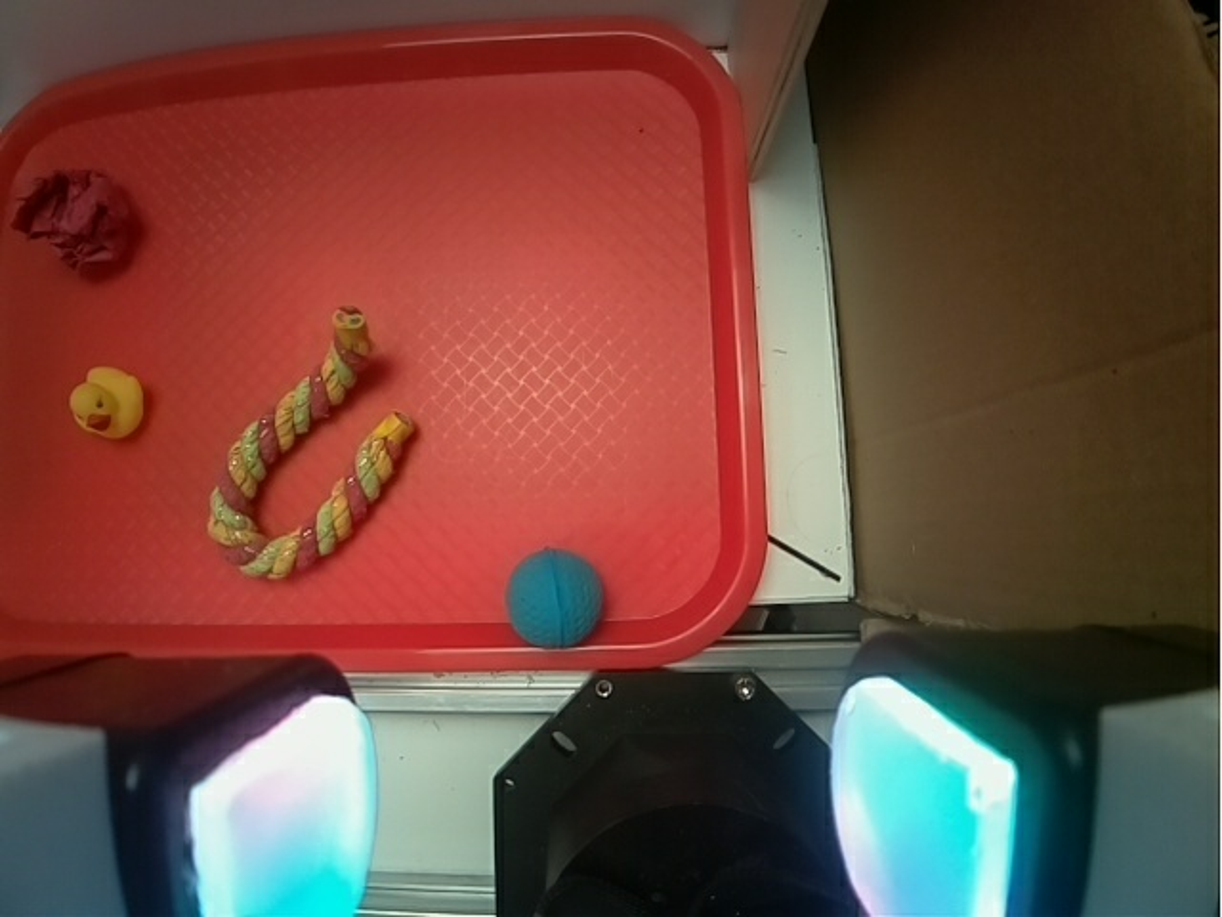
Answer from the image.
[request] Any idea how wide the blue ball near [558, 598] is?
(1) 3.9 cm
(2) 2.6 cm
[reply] (1) 3.9 cm
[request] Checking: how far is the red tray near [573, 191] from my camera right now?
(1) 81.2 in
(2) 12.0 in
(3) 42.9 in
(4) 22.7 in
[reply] (2) 12.0 in
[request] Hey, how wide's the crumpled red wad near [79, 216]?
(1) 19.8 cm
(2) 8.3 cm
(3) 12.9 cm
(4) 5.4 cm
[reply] (4) 5.4 cm
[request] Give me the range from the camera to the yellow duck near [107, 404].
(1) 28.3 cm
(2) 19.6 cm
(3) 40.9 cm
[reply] (1) 28.3 cm
